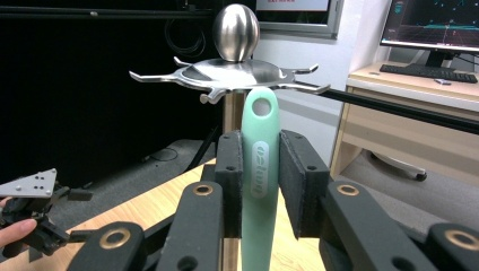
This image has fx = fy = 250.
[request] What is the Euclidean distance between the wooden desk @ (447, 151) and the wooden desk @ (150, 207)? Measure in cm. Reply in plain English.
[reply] The distance from the wooden desk @ (447, 151) to the wooden desk @ (150, 207) is 136.8 cm.
